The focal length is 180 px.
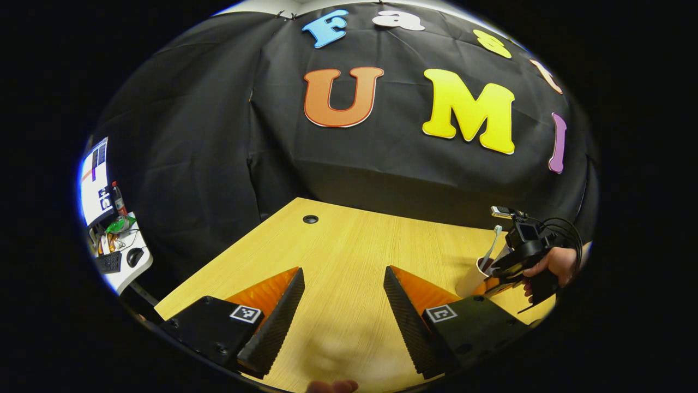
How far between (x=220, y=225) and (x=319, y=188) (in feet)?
1.602

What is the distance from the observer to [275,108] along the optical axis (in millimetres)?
549

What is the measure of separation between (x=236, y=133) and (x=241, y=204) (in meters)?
0.355

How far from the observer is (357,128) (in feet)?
1.734

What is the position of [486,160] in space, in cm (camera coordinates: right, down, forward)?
(47.5, -15.8, 44.2)

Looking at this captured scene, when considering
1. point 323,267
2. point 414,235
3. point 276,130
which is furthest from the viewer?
point 276,130

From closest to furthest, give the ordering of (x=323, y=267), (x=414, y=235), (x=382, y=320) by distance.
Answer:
1. (x=382, y=320)
2. (x=323, y=267)
3. (x=414, y=235)

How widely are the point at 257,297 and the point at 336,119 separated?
1.938 ft

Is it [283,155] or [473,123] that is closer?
[473,123]

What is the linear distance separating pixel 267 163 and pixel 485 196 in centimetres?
87.8

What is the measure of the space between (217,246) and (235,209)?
22.1cm

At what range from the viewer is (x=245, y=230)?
737 millimetres

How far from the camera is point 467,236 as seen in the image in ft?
1.659

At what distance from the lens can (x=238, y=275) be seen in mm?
295

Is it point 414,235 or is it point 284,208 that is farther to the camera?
point 284,208

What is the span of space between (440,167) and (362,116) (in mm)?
317

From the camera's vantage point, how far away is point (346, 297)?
297mm

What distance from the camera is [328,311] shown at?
261 millimetres

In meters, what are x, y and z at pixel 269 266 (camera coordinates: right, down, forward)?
(-0.179, 0.168, 0.347)

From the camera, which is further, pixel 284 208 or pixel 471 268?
pixel 284 208

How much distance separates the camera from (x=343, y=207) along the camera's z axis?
658 mm

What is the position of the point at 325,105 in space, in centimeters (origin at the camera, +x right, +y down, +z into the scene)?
(-7.7, -37.7, 51.8)

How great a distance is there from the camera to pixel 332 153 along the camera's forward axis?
59.1 cm
